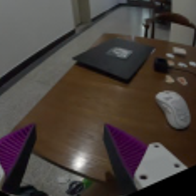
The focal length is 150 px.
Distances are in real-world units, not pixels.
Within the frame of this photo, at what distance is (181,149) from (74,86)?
0.344 m

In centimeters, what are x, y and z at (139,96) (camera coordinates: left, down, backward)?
(-11.6, -0.2, -39.3)

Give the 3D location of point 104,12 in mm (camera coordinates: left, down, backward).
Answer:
(-343, -2906, -4474)

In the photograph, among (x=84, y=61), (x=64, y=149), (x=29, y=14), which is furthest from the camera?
(x=29, y=14)

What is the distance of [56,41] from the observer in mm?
2475

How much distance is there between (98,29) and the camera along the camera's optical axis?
3272mm

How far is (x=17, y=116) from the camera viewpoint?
1.329 metres

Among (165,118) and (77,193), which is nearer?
(165,118)

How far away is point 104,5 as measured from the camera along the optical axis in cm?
429.7

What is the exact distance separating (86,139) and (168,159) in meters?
0.225

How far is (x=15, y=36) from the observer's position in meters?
1.599

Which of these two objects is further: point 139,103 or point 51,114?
point 139,103

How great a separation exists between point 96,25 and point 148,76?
353.6cm

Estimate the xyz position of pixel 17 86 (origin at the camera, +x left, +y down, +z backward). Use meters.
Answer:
(1.032, -0.127, -1.696)

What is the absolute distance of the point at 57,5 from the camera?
2164 millimetres

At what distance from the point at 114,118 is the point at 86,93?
11.6cm

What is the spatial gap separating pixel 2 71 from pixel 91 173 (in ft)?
6.135

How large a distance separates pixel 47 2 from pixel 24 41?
0.800 m

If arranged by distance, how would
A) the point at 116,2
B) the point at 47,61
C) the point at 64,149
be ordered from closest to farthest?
the point at 64,149 < the point at 47,61 < the point at 116,2

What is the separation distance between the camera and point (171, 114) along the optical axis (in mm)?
312

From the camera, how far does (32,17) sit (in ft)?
5.730

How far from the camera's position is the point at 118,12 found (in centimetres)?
477.9

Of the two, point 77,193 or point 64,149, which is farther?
point 77,193
